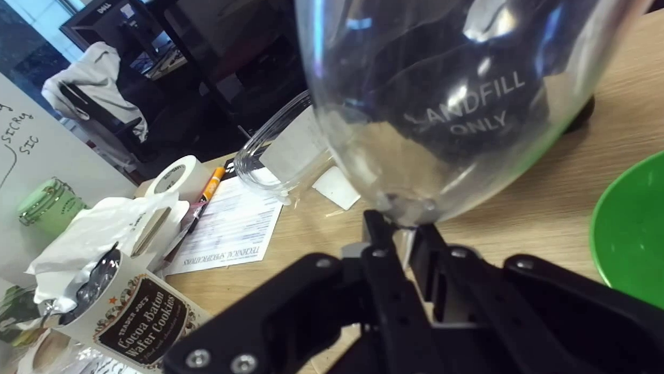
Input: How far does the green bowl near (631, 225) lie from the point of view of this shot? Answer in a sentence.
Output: The green bowl near (631, 225) sits about 277 millimetres away.
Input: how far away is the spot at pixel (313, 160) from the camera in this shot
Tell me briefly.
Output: Somewhere near 593 millimetres.
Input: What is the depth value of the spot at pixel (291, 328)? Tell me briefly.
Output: Approximately 102 millimetres.
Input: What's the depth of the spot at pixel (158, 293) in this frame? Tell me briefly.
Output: Looks like 328 millimetres.
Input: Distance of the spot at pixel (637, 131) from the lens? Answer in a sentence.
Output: It's 388 millimetres away.
